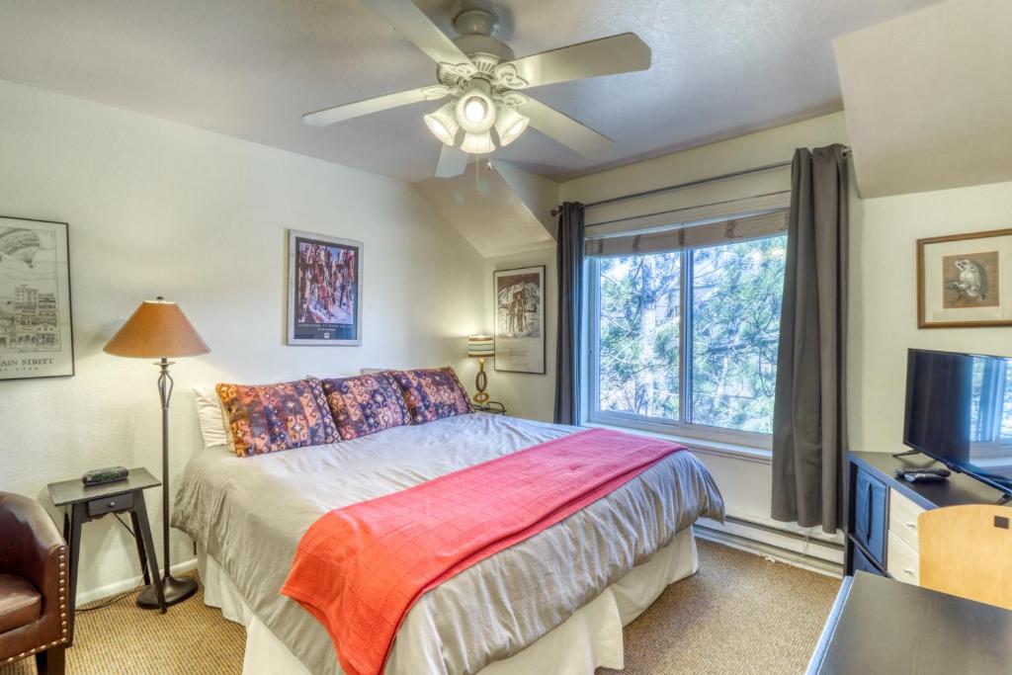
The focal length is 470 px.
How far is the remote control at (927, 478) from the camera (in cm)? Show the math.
Edges: (902, 477), (947, 477)
Actual span across the line of sight ≈ 18.4 cm
Span in pixels = 947 − 902 = 45 px
Depth = focal length × actual span ÷ span in pixels = 470 × 18.4 ÷ 45 = 192.2 cm
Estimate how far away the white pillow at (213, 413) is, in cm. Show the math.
Edges: (206, 386), (217, 446)
Actual span across the line of sight ≈ 33.2 cm
Span in pixels = √((217 − 206)² + (446 − 386)²) = 61 px
Depth = focal length × actual span ÷ span in pixels = 470 × 33.2 ÷ 61 = 255.8 cm
